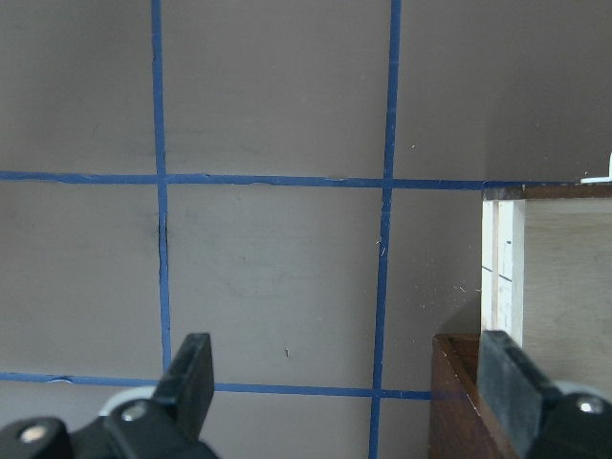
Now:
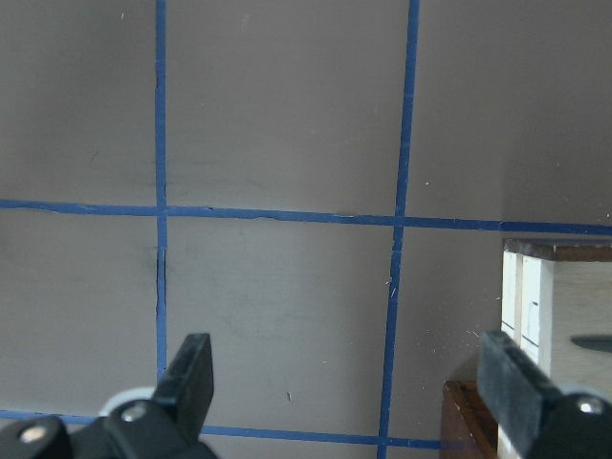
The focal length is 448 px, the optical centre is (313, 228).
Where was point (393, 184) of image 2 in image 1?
[381, 147]
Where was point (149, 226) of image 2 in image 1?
[150, 193]
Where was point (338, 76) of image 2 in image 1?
[326, 45]
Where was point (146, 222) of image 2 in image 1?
[147, 190]
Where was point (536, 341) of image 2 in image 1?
[510, 277]
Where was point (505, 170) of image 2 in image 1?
[486, 132]
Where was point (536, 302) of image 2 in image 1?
[510, 241]
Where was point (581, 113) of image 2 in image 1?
[558, 75]
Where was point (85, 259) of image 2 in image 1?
[90, 227]
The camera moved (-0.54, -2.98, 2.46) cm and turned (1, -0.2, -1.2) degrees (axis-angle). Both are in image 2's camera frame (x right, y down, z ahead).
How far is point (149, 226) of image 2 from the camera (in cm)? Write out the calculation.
In image 1: (150, 193)
Lens distortion: small
Corrected for the turn = (150, 193) rotated by (-1, 0.2, 1.2) degrees = (153, 198)
Parallax in y = 198 - 226 = -28 px
Pixels from centre = 198 - 228 = -30 px
Depth = (focal length · move down - pixels from centre · move ahead) / parallax = (448 · (-2.98) - (-30) · 2.46) / (-28) = (-1335.04 - (-73.8)) / (-28) = -1261.24 / (-28) = 45.0 cm
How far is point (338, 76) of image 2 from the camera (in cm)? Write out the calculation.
In image 1: (326, 45)
Lens distortion: small
Corrected for the turn = (326, 45) rotated by (-1, 0.2, 1.2) degrees = (331, 54)
Parallax in y = 54 - 76 = -22 px
Pixels from centre = 54 - 228 = -174 px
Depth = (focal length · move down - pixels from centre · move ahead) / parallax = (448 · (-2.98) - (-174) · 2.46) / (-22) = (-1335.04 - (-428.04)) / (-22) = -907 / (-22) = 41.2 cm
